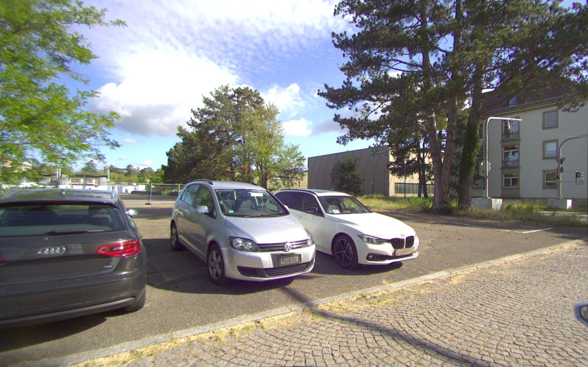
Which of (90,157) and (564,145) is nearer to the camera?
(90,157)

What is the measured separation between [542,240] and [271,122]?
37.9 m

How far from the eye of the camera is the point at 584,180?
33586mm

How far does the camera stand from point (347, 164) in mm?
48026

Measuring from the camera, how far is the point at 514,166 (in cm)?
3933

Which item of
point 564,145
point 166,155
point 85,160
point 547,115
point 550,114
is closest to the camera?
point 85,160

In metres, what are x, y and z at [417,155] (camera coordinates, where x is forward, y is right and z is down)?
(45.65, 18.39, -4.44)

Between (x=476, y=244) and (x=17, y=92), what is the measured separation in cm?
1330

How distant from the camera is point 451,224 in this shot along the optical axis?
12508 millimetres

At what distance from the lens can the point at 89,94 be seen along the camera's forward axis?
808cm

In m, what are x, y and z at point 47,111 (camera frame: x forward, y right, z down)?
(7.93, -6.53, -1.87)

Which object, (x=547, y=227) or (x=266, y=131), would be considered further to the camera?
(x=266, y=131)

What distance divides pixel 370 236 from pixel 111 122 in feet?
31.6

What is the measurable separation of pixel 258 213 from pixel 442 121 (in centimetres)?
2055

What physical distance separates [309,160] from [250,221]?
74.6 m

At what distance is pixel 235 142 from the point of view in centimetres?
4962

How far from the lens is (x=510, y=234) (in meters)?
10.5

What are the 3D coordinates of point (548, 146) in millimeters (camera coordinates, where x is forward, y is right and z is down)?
(36712, 30642, -4656)

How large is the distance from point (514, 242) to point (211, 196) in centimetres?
886

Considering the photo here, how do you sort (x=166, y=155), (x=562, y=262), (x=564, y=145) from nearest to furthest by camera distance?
(x=562, y=262), (x=564, y=145), (x=166, y=155)

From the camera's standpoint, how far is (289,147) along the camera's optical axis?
4384 centimetres

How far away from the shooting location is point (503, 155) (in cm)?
4207
